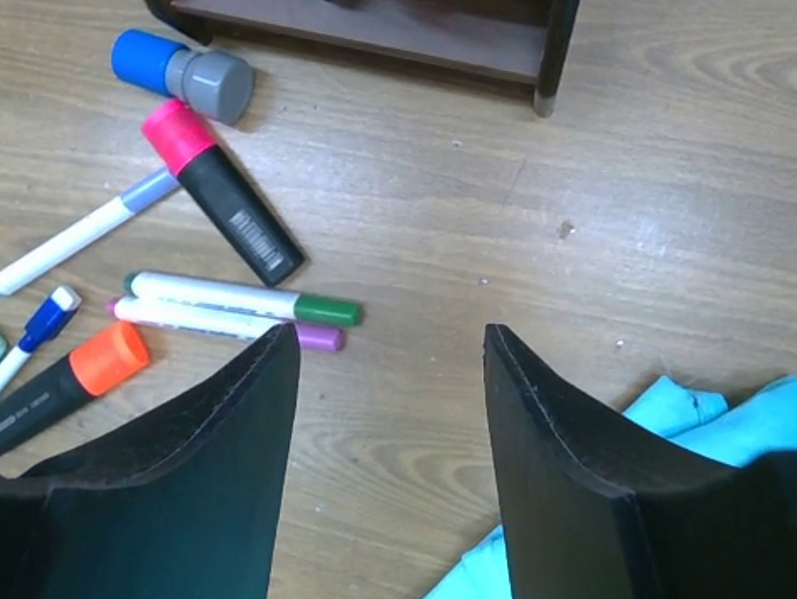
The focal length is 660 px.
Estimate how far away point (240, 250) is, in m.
0.327
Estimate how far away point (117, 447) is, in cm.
8.3
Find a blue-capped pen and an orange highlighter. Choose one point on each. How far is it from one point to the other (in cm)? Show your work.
Blue-capped pen: pixel (58, 309), depth ≈ 34.1 cm
Orange highlighter: pixel (98, 366), depth ≈ 33.2 cm
Difference in the image plane ≈ 3.8 cm
Depth difference = 34.1 - 33.2 = 0.9 cm
Straight-line distance = √(difference in the image plane² + depth difference²) = √(3.8² + 0.9²) = 3.9 cm
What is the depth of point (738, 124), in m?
0.306
